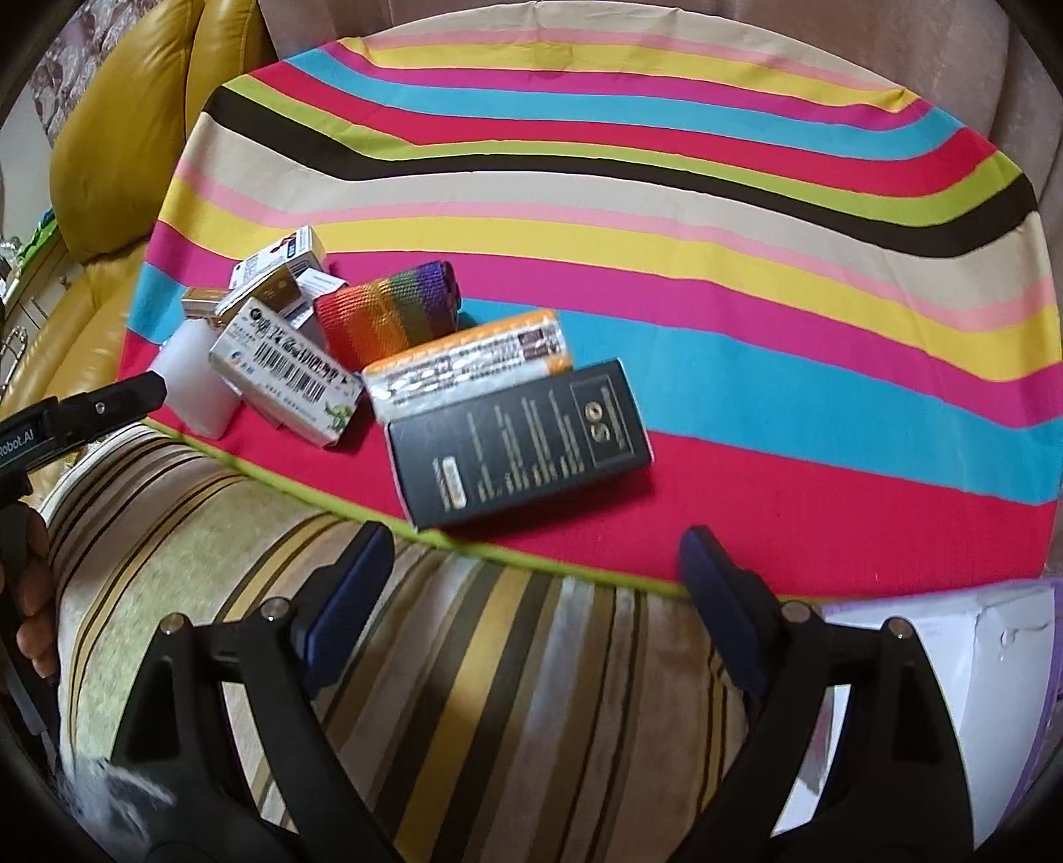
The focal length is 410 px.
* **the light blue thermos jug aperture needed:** not found
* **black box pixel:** (519, 441)
